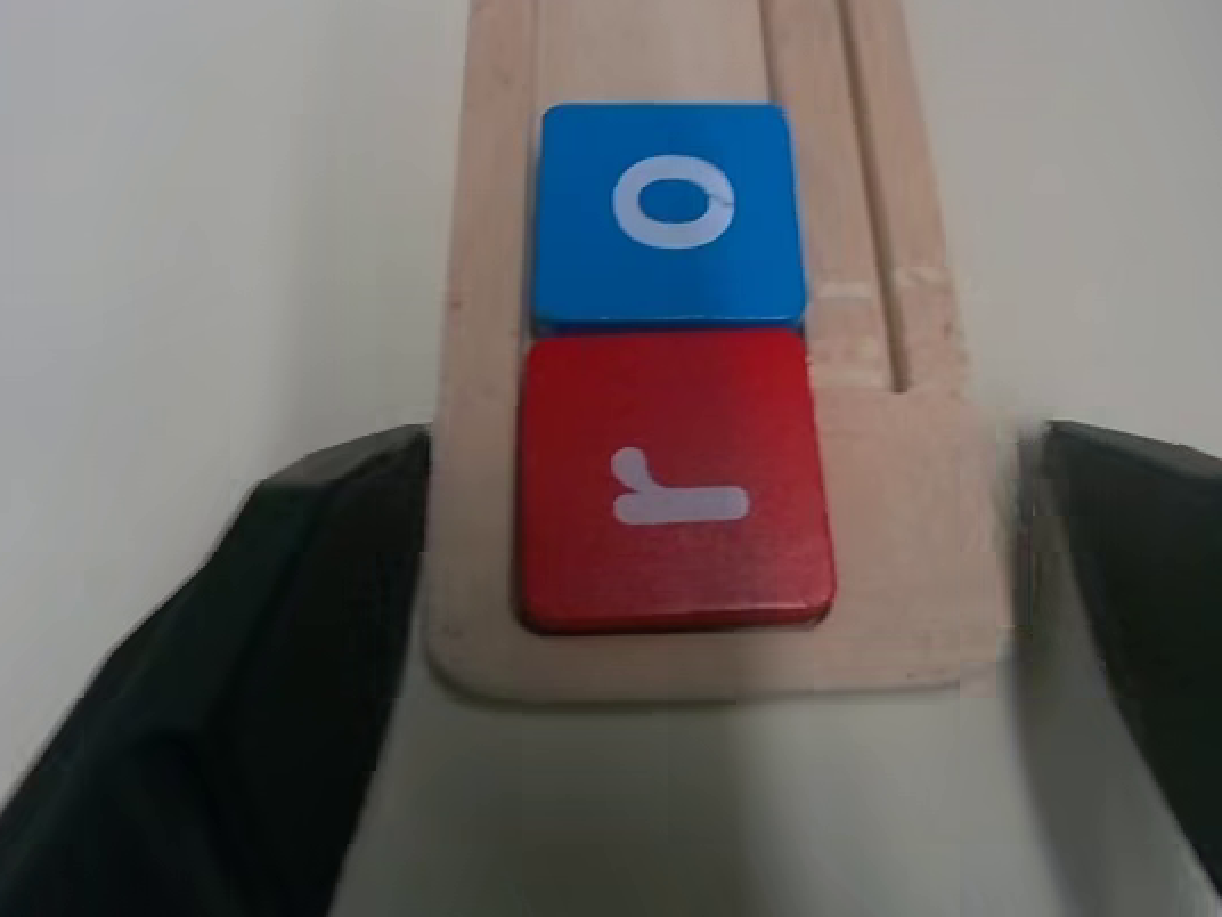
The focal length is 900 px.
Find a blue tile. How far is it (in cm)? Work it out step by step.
Pixel: (664, 199)
Opposite edges: (536, 218), (796, 218)
Size in pixels = 796 - 536 = 260 px
True size ~ 3.0 cm
Distance = focal length * true size / size in pixels = 900 * 3.0 / 260 = 10.4 cm
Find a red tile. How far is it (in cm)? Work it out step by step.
Pixel: (671, 455)
Opposite edges: (521, 486), (819, 475)
Size in pixels = sqrt((819 - 521)**2 + (486 - 475)**2) = 298 px
True size ~ 3.1 cm
Distance = focal length * true size / size in pixels = 900 * 3.1 / 298 = 9.4 cm
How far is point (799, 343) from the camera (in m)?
0.10
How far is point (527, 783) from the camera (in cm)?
8.8
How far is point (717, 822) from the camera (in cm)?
8.7
